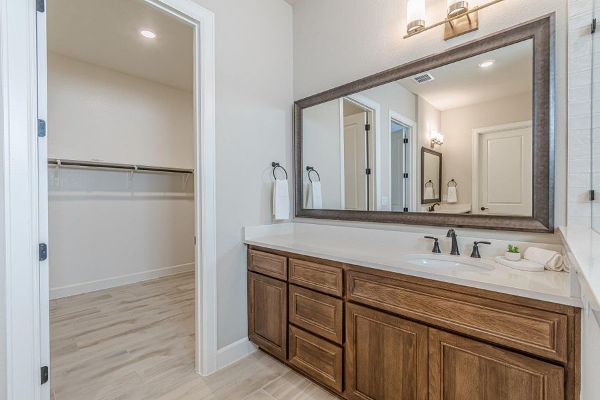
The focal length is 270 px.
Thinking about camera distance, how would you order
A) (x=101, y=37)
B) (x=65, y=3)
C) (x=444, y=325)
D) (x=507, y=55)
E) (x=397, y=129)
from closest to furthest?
1. (x=444, y=325)
2. (x=507, y=55)
3. (x=397, y=129)
4. (x=65, y=3)
5. (x=101, y=37)

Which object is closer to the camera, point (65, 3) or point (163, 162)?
point (65, 3)

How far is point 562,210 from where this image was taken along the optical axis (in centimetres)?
126

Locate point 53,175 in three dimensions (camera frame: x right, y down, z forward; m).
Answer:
(-2.83, -0.29, 3.06)

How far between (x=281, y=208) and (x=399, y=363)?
4.53ft

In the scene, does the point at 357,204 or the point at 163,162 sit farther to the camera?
the point at 163,162

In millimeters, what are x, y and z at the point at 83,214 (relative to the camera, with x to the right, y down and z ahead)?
(-2667, 176, 3275)

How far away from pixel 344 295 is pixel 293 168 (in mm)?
1318

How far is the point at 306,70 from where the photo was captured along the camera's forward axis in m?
2.40

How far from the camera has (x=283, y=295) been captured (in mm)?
1833

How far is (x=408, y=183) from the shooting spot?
1797 mm

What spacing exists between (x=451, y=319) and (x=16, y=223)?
6.37ft

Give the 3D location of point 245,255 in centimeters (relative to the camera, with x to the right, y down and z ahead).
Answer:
(-44, 45, 215)

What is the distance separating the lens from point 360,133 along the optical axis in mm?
2064

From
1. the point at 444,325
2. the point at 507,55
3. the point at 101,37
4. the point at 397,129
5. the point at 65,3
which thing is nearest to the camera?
the point at 444,325

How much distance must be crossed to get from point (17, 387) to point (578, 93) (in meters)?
2.82

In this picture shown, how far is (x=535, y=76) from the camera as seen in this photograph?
52.1 inches

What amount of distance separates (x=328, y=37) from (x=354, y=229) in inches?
63.2

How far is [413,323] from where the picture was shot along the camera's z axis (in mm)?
1240

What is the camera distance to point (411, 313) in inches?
48.9

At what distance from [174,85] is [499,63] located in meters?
4.09

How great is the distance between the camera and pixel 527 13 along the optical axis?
4.45ft

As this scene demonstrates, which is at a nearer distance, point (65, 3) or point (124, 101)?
point (65, 3)
